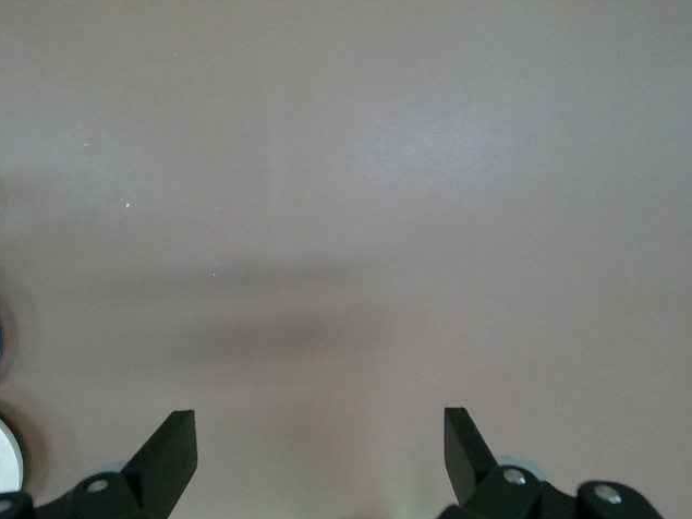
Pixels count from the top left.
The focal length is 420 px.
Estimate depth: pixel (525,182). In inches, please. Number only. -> 22.7
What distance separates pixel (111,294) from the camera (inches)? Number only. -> 25.0
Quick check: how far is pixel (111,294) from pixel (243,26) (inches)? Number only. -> 17.0
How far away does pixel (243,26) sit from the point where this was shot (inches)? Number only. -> 22.3
